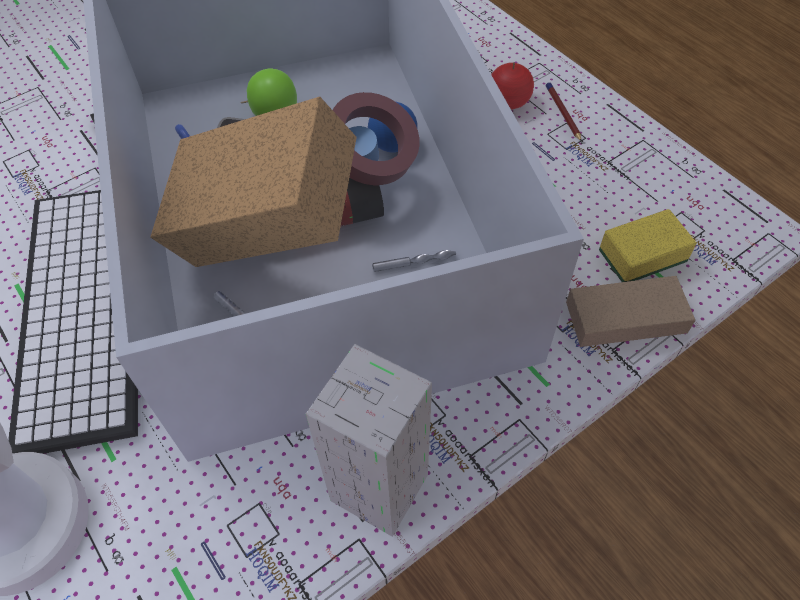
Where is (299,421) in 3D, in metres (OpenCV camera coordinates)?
(-0.104, 0.126, 0.755)

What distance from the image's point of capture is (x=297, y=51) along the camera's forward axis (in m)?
1.091

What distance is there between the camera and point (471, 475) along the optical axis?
743 millimetres

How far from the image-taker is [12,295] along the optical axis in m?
0.877

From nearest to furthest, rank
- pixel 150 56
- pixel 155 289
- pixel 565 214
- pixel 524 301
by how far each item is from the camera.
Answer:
pixel 565 214
pixel 524 301
pixel 155 289
pixel 150 56

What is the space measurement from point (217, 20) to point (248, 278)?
0.392 m

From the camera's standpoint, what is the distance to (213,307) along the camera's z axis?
2.818 ft

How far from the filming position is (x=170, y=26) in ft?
3.280

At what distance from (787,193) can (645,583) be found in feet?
3.889

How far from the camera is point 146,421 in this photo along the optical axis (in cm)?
78.2

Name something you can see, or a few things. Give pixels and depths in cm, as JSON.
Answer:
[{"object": "sponge", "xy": [647, 246], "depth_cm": 85.6}, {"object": "pen", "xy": [563, 111], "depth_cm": 103.0}]

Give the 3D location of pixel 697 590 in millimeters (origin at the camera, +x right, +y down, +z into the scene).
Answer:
(589, 575, 1441)

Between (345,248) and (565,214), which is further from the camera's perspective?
(345,248)

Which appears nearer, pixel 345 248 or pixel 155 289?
pixel 155 289

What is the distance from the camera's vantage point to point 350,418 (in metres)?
0.557

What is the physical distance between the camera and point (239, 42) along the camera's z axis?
105.0cm

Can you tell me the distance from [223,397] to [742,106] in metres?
2.075

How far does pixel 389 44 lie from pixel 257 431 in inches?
26.24
